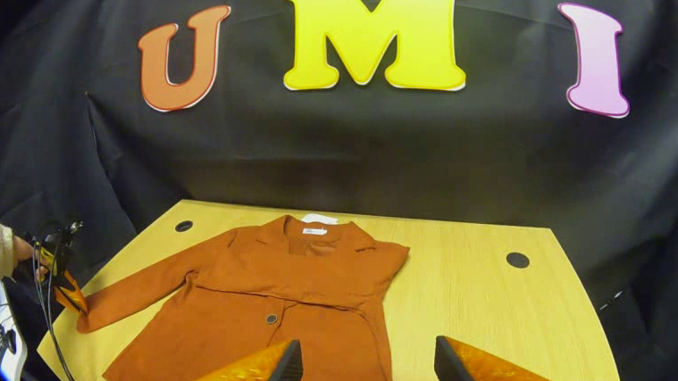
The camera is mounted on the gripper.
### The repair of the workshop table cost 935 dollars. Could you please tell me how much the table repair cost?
935 dollars

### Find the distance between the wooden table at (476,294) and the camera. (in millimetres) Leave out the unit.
449

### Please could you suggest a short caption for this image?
Rust-orange garment laid out on a table

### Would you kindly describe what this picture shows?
A rust-orange garment with long sleeves lies spread on a light wooden table in front of a black cloth backdrop with colourful letters, while a gripper reaches in from below and a hand holds a device at the left.

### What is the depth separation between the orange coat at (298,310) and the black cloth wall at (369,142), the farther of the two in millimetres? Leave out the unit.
155

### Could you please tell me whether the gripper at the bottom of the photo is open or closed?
It is open.

